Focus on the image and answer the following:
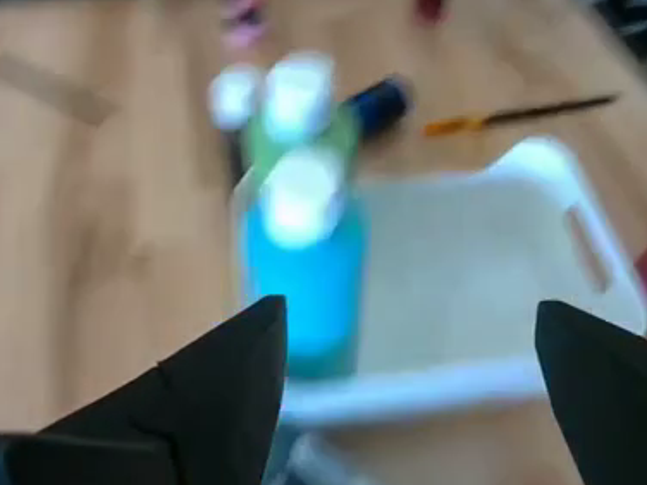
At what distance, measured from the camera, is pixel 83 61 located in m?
0.494

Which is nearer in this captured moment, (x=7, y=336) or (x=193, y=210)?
(x=7, y=336)

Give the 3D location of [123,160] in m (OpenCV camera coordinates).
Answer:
(-0.149, -0.062, 0.427)

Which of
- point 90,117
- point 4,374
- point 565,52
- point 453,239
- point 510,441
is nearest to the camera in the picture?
point 510,441

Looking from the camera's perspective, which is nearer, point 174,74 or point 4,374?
point 4,374

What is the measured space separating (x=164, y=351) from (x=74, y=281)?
81mm

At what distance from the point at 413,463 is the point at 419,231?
14.5 centimetres

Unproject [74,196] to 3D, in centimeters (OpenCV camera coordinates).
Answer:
(-17.5, -3.3, 40.7)

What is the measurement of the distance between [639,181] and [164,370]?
43.7 centimetres

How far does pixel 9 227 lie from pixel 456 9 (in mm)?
443

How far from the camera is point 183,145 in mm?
437

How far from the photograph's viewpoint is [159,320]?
350 mm

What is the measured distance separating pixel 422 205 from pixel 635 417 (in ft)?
0.932

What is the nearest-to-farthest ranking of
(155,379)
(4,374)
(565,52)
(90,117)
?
(155,379) < (4,374) < (90,117) < (565,52)

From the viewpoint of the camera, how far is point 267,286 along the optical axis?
21.9 cm

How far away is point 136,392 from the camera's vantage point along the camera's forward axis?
0.229ft

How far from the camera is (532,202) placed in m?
0.345

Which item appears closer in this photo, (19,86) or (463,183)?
(463,183)

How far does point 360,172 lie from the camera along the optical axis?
0.420m

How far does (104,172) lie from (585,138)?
1.245 feet

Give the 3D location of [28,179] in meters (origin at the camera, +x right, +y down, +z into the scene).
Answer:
(-0.213, -0.046, 0.416)

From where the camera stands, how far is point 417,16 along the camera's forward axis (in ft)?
1.753

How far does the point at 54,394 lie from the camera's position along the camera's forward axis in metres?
0.324
